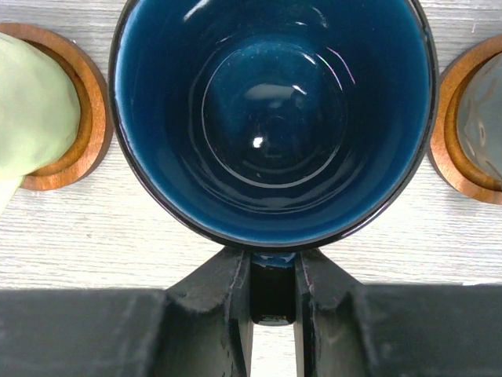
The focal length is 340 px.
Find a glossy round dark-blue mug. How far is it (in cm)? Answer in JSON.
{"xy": [274, 92], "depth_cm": 15.9}
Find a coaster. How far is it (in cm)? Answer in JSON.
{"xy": [61, 173], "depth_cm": 23.6}
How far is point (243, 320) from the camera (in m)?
0.09
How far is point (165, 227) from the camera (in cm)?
25.4
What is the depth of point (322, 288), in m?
0.08
